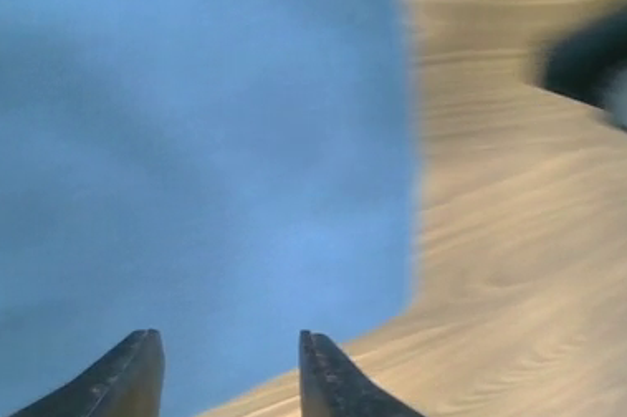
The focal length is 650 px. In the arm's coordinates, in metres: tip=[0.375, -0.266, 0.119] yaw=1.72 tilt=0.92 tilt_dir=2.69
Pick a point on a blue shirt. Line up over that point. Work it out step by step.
Blue shirt: at (52, 115)
Going straight down, the gripper lands at: (70, 280)
Gap right in the image ≈ -0.005 m
Gap up in the image ≈ 0.056 m
Image right, in the arm's axes = (cos(yaw), sin(yaw)) = (cos(1.72), sin(1.72)) = (-0.149, 0.989)
Image up, in the arm's axes = (-sin(yaw), cos(yaw)) = (-0.989, -0.149)
Move = gap right · image right + gap up · image up = -0.005 · (-0.149, 0.989) + 0.056 · (-0.989, -0.149) = (-0.055, -0.013) m
Target = tip + move = (0.375, -0.266) + (-0.055, -0.013) = (0.320, -0.279) m
Length of the move = √((-0.055)² + (-0.013)²) = 0.057 m
Lined up already (within 0.02 m)? 0.057 ≥ 0.02, so no
